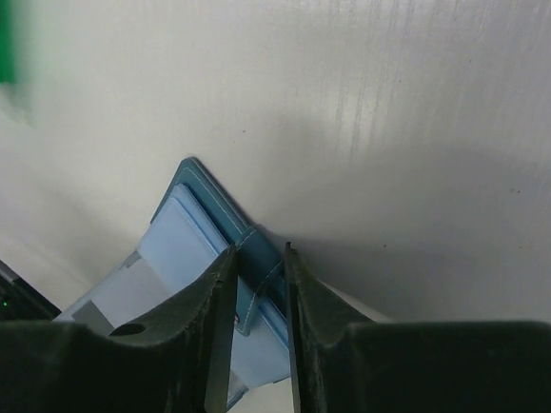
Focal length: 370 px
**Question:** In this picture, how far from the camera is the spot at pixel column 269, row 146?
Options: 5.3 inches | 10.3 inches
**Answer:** 5.3 inches

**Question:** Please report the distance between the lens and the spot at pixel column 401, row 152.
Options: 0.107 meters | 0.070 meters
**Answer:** 0.107 meters

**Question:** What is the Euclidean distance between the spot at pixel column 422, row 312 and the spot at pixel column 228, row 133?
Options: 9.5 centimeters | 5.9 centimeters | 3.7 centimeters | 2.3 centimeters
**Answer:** 9.5 centimeters

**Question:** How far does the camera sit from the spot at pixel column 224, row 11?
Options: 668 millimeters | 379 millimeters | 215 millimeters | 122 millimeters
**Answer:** 122 millimeters

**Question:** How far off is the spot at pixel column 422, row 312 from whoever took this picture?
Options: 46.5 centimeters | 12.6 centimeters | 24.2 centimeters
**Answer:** 12.6 centimeters

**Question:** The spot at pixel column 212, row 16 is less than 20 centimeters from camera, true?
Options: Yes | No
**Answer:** Yes

